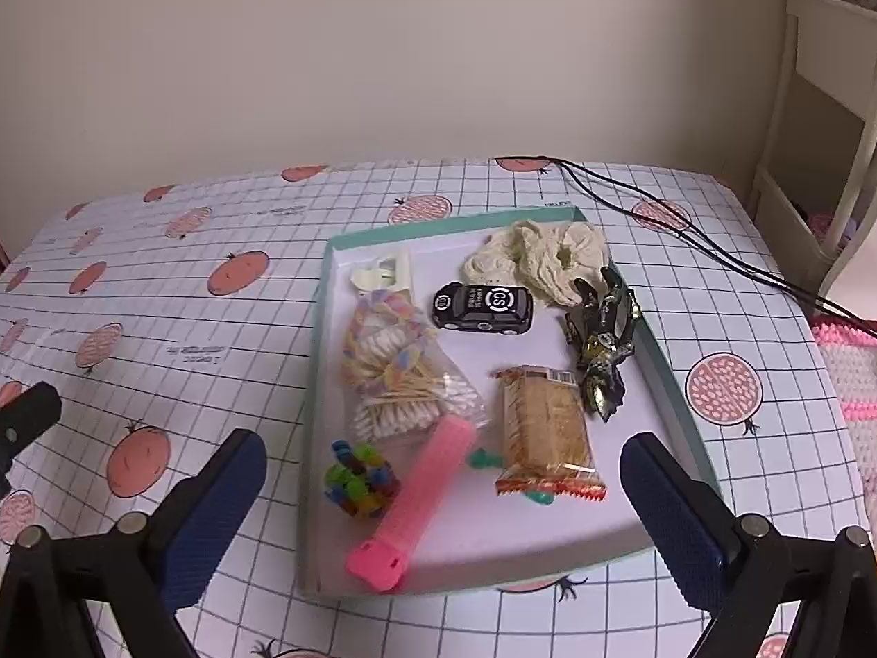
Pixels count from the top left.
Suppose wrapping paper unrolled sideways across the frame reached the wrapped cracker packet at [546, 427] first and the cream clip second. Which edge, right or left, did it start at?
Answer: right
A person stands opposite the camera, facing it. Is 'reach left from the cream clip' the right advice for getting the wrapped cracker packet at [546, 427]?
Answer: yes
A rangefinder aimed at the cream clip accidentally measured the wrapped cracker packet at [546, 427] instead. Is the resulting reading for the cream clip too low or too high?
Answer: too low
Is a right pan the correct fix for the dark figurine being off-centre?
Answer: yes
